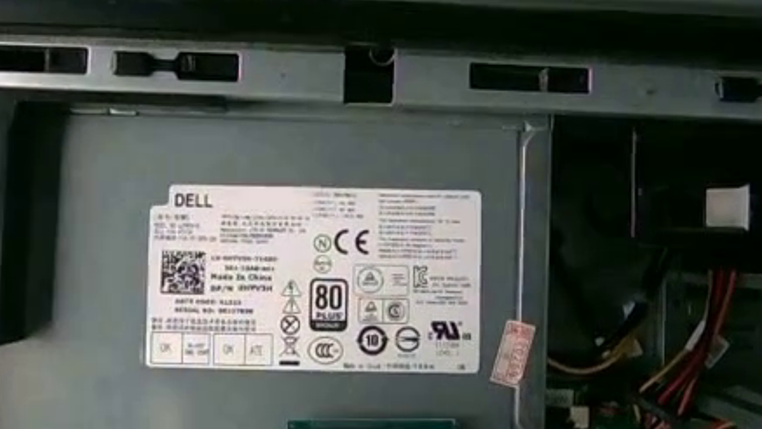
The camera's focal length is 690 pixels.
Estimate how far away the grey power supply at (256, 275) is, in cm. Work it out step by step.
Real size ≈ 11.4 cm
Edges: (56, 269), (544, 284)
Apparent size = √((544 − 56)² + (284 − 269)²) = 488 px
Depth = focal length × real size ÷ apparent size = 690 × 11.4 ÷ 488 = 16.1 cm
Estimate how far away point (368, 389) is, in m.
0.16
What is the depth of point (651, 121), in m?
0.16
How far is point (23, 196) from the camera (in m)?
0.16
